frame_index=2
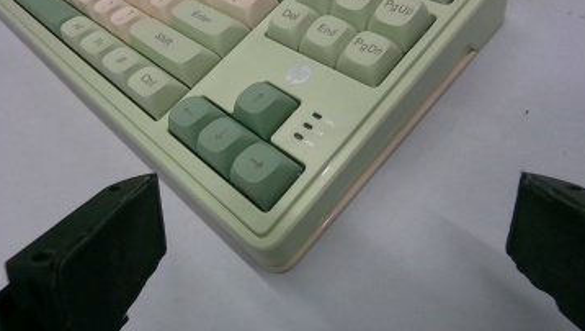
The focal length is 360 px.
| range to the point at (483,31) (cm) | 14 |
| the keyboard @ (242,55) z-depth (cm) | 15 |
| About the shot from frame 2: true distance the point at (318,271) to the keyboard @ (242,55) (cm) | 9 |
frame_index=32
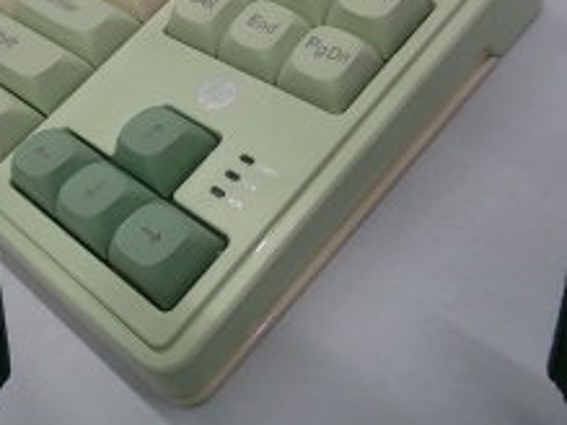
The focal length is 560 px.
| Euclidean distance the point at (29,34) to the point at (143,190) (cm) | 7 |
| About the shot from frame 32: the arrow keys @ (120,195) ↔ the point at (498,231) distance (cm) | 9 |
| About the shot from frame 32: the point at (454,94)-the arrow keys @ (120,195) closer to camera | arrow keys @ (120,195) |
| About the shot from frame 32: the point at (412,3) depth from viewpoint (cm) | 14 |
